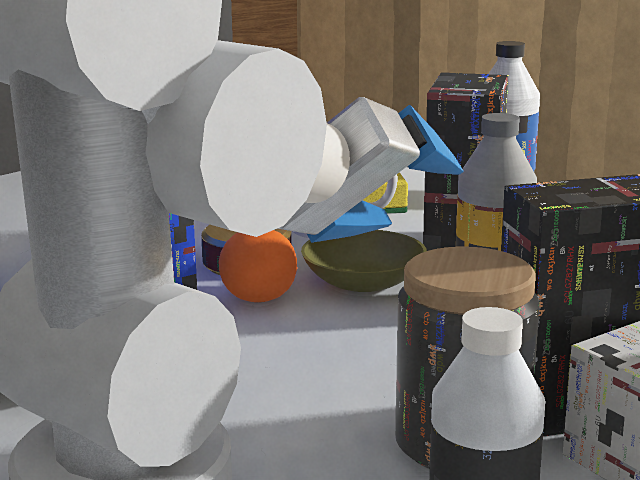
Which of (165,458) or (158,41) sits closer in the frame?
(158,41)

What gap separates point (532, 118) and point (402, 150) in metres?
0.468

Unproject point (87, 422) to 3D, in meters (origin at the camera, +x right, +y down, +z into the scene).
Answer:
(-0.124, 0.097, 0.563)

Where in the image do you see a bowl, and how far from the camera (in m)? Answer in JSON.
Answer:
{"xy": [362, 258], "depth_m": 0.998}

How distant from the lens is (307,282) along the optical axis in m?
0.965

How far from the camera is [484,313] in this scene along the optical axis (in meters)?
0.541

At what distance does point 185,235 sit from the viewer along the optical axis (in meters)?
0.884

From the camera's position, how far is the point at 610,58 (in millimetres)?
3773

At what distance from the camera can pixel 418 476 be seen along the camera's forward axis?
0.663m

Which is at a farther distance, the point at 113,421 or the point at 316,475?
the point at 316,475

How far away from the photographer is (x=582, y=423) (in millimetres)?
664

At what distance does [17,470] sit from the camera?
608 mm

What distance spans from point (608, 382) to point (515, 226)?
0.118m

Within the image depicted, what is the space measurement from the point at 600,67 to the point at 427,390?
3.382 m

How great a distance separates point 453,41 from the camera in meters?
4.332

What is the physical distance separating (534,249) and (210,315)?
213 mm

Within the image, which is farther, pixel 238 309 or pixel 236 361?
pixel 238 309

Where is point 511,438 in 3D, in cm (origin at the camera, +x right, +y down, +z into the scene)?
(9.5, 9.9, 52.6)
